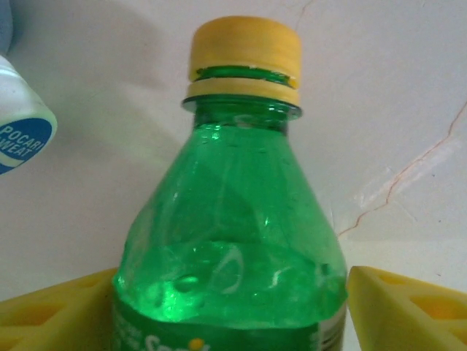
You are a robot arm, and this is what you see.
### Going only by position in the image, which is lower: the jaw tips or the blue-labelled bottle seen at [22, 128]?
the jaw tips

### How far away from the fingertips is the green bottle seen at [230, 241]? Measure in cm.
3.8

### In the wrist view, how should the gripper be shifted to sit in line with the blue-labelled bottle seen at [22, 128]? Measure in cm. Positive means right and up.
-5.7, 5.1

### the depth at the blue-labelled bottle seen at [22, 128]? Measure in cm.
7.4

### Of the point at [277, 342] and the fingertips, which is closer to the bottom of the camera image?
the point at [277, 342]

